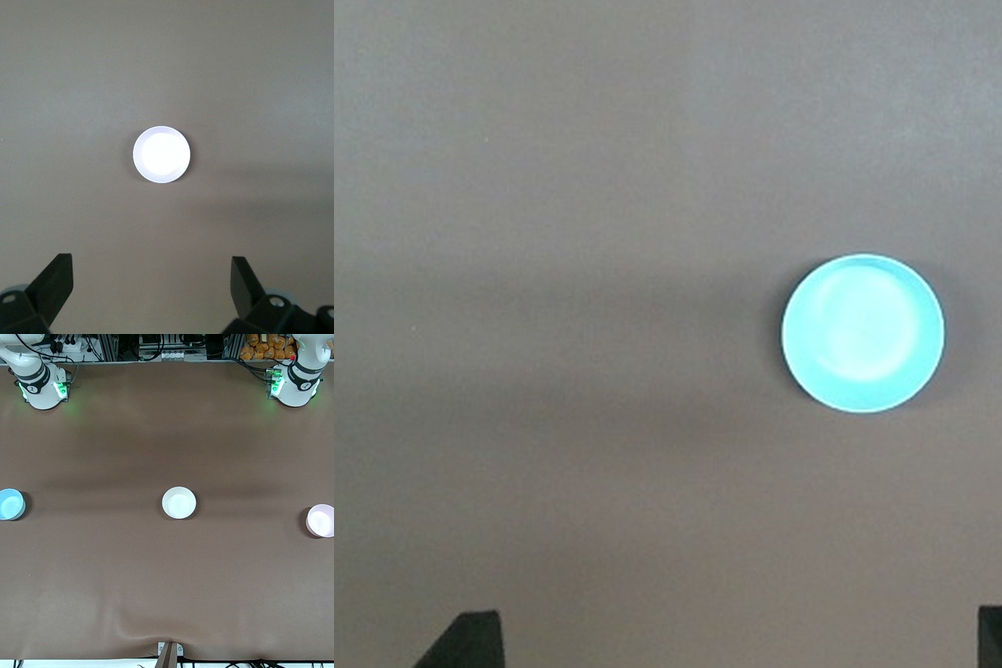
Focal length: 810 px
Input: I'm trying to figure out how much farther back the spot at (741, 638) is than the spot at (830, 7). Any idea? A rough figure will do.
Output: 11 centimetres.
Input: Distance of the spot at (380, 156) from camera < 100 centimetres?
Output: Yes.
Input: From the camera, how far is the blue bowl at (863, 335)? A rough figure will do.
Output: 61 centimetres.
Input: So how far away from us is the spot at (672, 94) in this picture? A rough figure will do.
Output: 62 centimetres.
